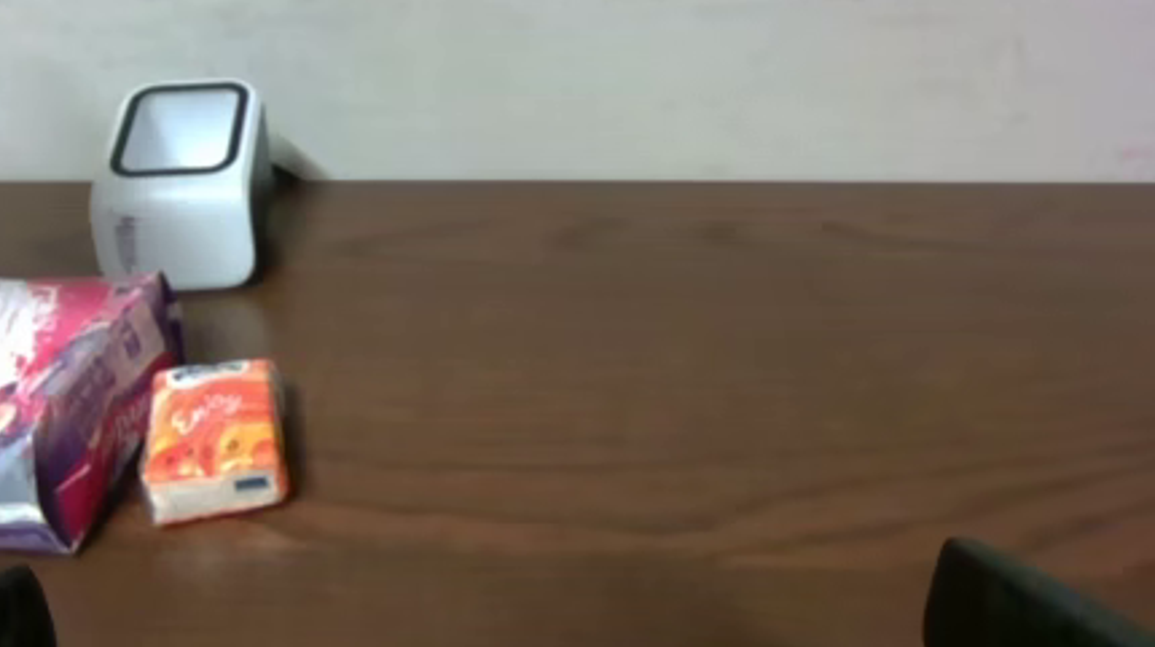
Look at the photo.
**Quick check: is the orange Kleenex pack too wide for fingers that open to 100 millimeters?**
No.

**To place the orange Kleenex pack at the horizontal centre of the image, should we move it left or right?**
right

